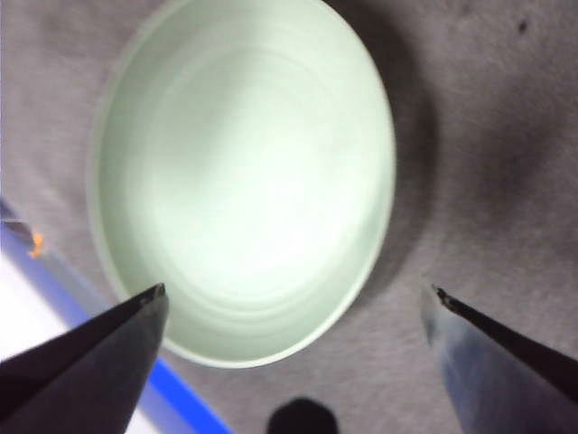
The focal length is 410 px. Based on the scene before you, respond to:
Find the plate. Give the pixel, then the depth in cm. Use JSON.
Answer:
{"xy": [244, 181], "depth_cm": 22.7}

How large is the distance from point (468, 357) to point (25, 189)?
1.238 ft

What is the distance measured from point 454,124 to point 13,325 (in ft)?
1.334

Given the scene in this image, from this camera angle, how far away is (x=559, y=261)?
0.160 meters

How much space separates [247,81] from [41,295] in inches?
10.56

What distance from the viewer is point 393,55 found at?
0.627ft

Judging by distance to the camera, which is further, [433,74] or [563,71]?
[433,74]

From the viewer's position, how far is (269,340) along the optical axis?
207mm

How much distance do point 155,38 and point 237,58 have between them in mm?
51

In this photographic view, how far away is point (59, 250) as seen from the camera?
0.331m

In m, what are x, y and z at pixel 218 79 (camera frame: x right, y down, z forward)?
(-0.044, -0.077, 0.230)

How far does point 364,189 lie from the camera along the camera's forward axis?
19.1 centimetres

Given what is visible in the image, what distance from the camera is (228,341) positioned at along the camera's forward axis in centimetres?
22.0

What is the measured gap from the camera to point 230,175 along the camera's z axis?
0.232 m

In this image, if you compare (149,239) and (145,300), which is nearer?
(145,300)

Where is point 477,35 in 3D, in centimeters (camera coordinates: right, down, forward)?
(7.7, -7.6, 17.4)

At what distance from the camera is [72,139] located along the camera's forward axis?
31.8 cm

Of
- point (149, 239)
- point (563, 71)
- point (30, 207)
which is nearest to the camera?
point (563, 71)
